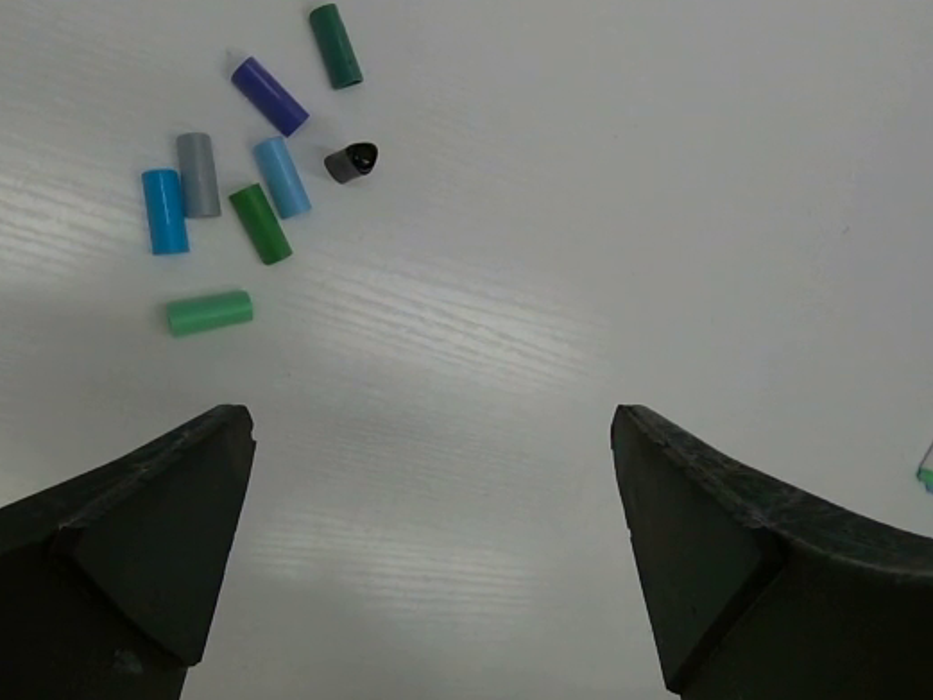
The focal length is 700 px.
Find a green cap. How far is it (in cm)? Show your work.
Location: (228, 308)
Endpoints: (169, 320), (252, 304)
Size in pixels = √((252 − 169)² + (320 − 304)²) = 85 px
Physical size ≈ 3.0 cm
Depth = focal length × physical size / size in pixels = 700 × 3.0 / 85 = 24.7 cm
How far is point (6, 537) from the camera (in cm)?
7.9
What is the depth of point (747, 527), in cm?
8.3
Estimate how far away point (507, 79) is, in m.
0.314
